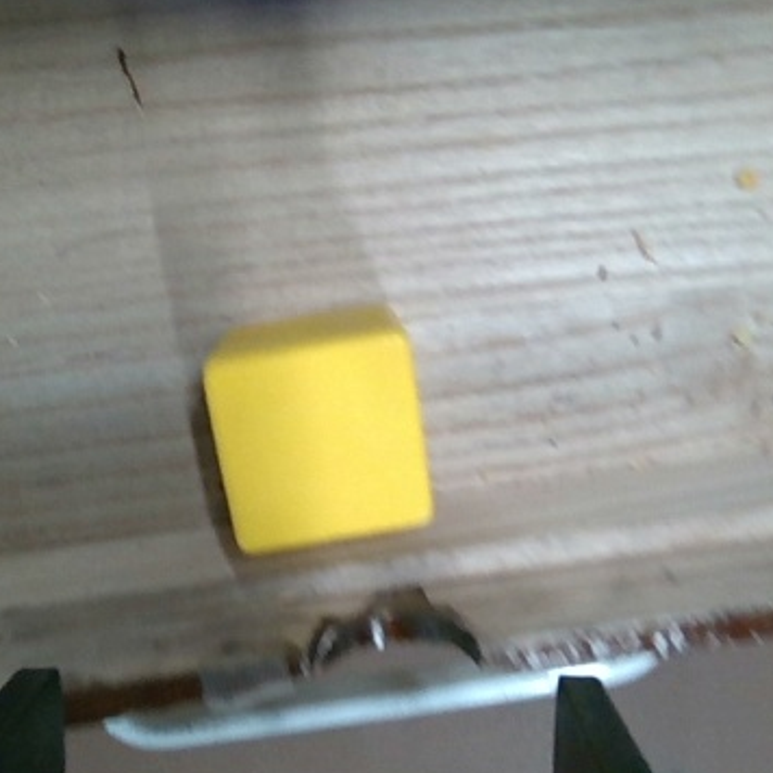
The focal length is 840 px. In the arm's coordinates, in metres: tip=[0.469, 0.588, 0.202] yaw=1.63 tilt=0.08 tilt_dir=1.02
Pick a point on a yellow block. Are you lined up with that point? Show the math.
Yellow block: pixel (311, 396)
Going straight down, the gripper lands at: (314, 586)
Gap right in the picture ≈ 0.000 m
Gap up in the picture ≈ 0.049 m
Picture right, in the arm's axes = (cos(yaw), sin(yaw)) = (cos(1.63), sin(1.63)) = (-0.059, 0.998)
Picture up, in the arm's axes = (-sin(yaw), cos(yaw)) = (-0.998, -0.059)
Move = gap right × picture right + gap up × picture up = 0.000 × (-0.059, 0.998) + 0.049 × (-0.998, -0.059) = (-0.049, -0.003) m
New position = tip + move = (0.469, 0.588) + (-0.049, -0.003) = (0.420, 0.585) m
Distance to move = √((-0.049)² + (-0.003)²) = 0.049 m
Lined up (within 0.02 m)? 0.049 ≥ 0.02, so no
